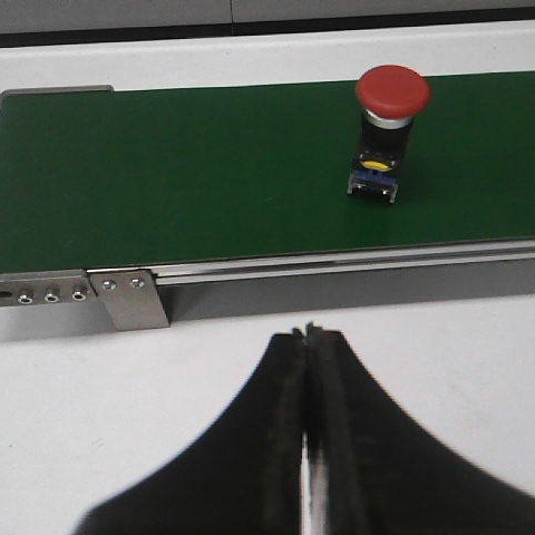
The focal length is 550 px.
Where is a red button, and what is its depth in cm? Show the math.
Location: (392, 91)
Endpoints: (357, 91), (430, 91)
Size in the image = 430 - 357 = 73 px
Physical size ~ 3.8 cm
Depth = focal length * physical size / size in the image = 550 * 3.8 / 73 = 28.6 cm
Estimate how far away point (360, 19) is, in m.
0.558
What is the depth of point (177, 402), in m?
0.334
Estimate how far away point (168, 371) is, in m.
0.346
